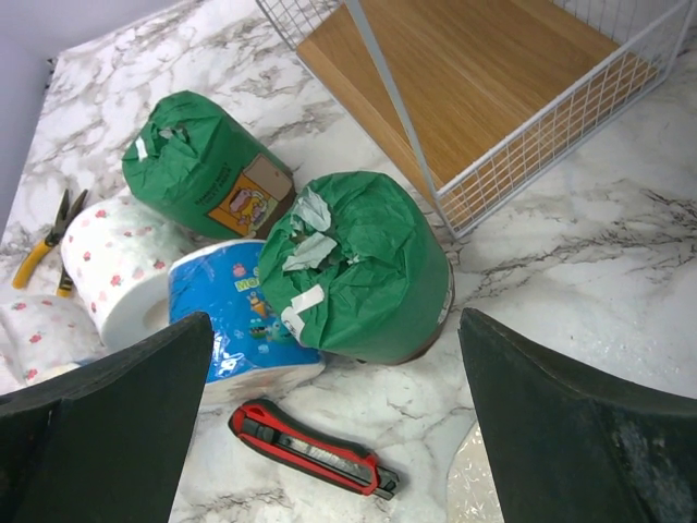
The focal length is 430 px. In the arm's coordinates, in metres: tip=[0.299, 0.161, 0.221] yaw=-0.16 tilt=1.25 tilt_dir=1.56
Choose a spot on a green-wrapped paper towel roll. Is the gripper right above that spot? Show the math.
Green-wrapped paper towel roll: at (356, 278)
Spot straight below the gripper: (453, 372)
Gap right in the image ≈ -0.023 m
Gap up in the image ≈ 0.041 m
Image right, in the arm's axes = (cos(yaw), sin(yaw)) = (cos(-0.16), sin(-0.16)) = (0.987, -0.159)
Image up, in the arm's axes = (-sin(yaw), cos(yaw)) = (0.159, 0.987)
Move = gap right × image right + gap up × image up = -0.023 × (0.987, -0.159) + 0.041 × (0.159, 0.987) = (-0.016, 0.044) m
Target = tip + move = (0.299, 0.161) + (-0.016, 0.044) = (0.283, 0.205) m
Distance to move = √((-0.016)² + 0.044²) = 0.047 m
Lined up (within 0.02 m)? 0.047 ≥ 0.02, so no
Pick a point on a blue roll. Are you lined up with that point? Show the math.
Blue roll: at (257, 360)
Spot straight below the gripper: (453, 372)
Gap right in the image ≈ -0.109 m
Gap up in the image ≈ 0.006 m
Image right, in the arm's axes = (cos(yaw), sin(yaw)) = (cos(-0.16), sin(-0.16)) = (0.987, -0.159)
Image up, in the arm's axes = (-sin(yaw), cos(yaw)) = (0.159, 0.987)
Move = gap right × image right + gap up × image up = -0.109 × (0.987, -0.159) + 0.006 × (0.159, 0.987) = (-0.107, 0.023) m
Target = tip + move = (0.299, 0.161) + (-0.107, 0.023) = (0.192, 0.184) m
Distance to move = √((-0.107)² + 0.023²) = 0.109 m
Lined up (within 0.02 m)? 0.109 ≥ 0.02, so no
